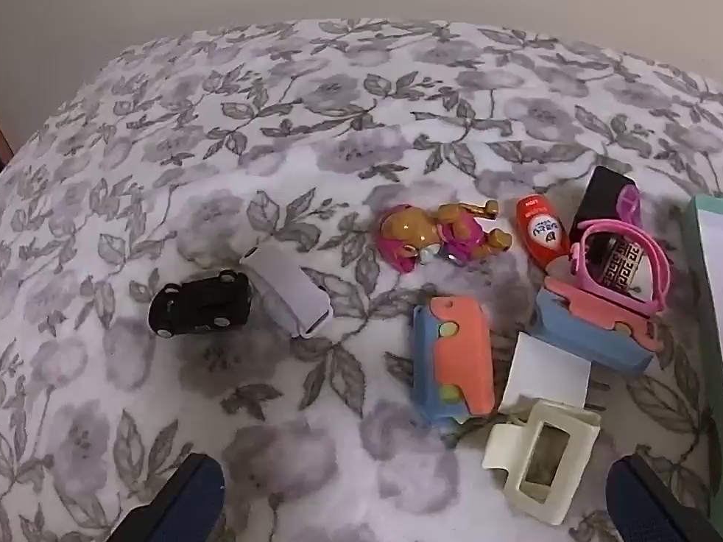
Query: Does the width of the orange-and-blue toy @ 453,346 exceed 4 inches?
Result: Nope
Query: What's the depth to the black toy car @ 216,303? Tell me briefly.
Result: 9.9 inches from the camera.
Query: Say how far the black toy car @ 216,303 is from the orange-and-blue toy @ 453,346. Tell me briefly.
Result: Roughly 5.6 inches.
